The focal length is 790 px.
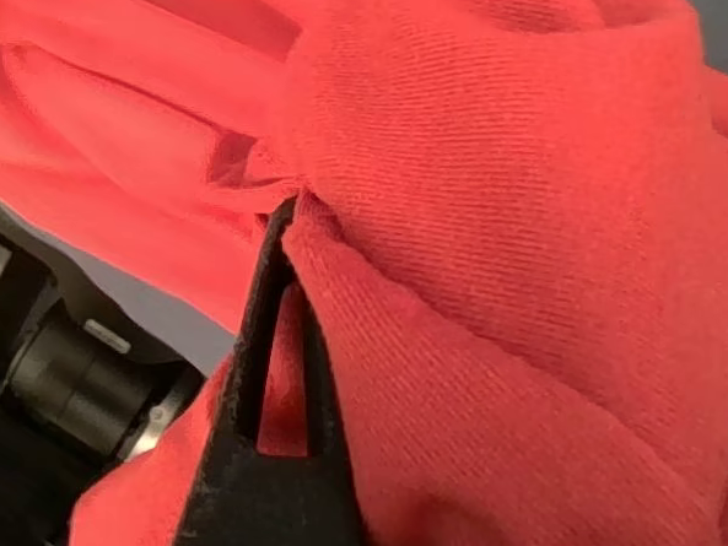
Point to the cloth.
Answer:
(489, 169)

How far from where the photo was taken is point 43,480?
474mm

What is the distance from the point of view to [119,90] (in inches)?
8.13

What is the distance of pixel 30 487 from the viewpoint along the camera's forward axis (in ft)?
1.508

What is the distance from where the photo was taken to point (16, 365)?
0.724 meters

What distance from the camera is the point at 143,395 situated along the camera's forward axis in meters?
0.707

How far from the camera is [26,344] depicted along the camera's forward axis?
0.716 metres

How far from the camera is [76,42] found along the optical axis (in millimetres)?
206
